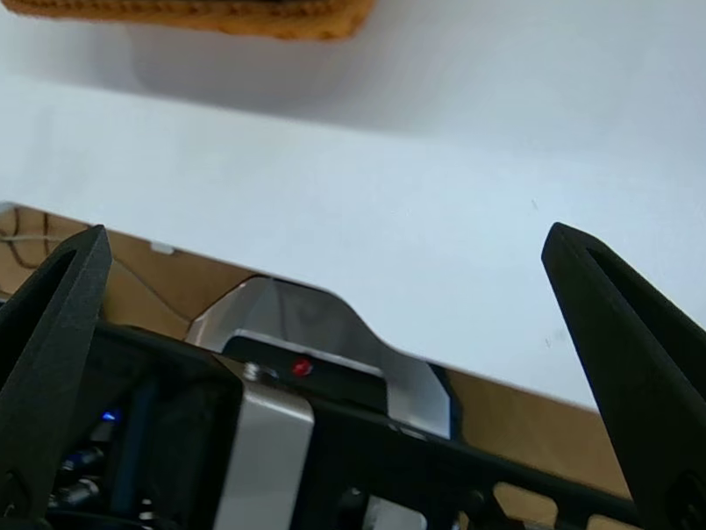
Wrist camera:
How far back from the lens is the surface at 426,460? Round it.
Roughly 35 centimetres.

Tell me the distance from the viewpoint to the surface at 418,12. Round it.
Roughly 41 centimetres.

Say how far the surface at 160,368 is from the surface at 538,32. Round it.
Roughly 35 centimetres.

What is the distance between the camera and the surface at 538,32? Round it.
Roughly 38 centimetres.

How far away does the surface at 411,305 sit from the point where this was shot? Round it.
Roughly 38 centimetres.

